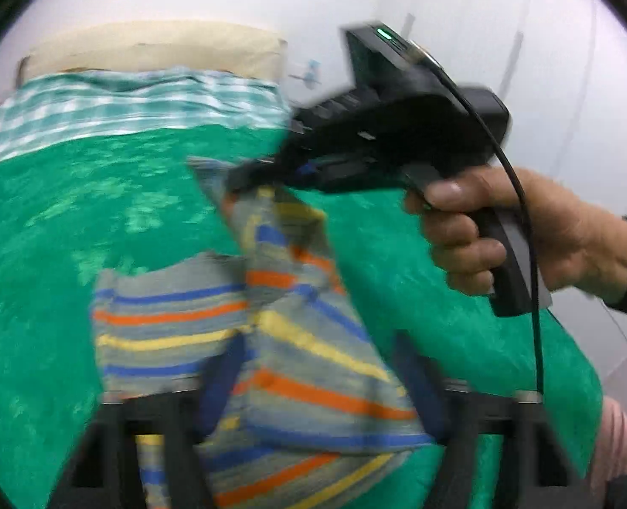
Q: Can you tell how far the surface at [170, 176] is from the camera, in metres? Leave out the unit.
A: 0.398
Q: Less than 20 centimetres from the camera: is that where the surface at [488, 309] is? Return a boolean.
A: False
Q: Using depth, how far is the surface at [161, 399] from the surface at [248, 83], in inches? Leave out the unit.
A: 53.9
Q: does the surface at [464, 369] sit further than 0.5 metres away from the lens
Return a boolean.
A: False
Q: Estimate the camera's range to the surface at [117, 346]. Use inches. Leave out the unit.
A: 6.1
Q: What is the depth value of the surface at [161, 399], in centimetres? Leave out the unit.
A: 6.1
